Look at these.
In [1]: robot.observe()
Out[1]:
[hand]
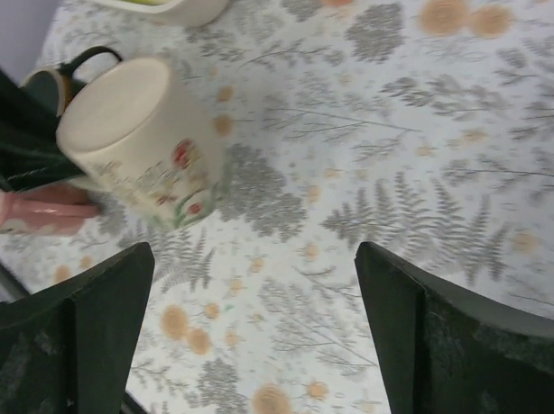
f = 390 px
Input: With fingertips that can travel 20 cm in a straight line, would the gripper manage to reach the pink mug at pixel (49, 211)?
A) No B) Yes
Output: A
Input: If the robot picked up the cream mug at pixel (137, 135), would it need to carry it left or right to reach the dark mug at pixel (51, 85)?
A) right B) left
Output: B
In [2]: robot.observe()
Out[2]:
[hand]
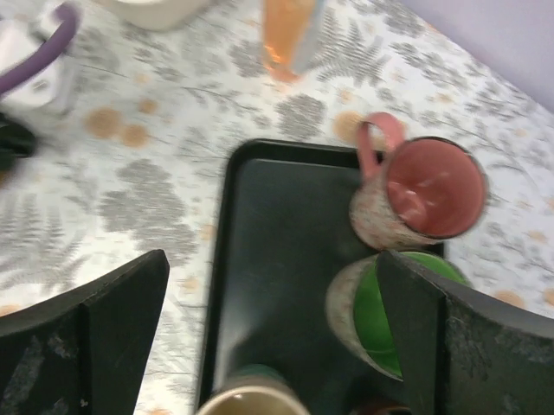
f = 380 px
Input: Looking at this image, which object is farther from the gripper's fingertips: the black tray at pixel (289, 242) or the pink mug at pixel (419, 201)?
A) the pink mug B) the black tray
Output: A
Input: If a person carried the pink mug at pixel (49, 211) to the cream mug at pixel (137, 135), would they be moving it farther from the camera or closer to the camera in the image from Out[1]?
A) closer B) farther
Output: A
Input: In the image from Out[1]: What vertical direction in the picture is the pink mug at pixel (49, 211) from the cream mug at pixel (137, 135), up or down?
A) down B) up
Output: A
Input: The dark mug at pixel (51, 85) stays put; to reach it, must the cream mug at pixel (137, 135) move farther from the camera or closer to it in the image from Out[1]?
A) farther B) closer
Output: A
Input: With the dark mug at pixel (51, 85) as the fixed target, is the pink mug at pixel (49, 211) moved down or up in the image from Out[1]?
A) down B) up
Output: B
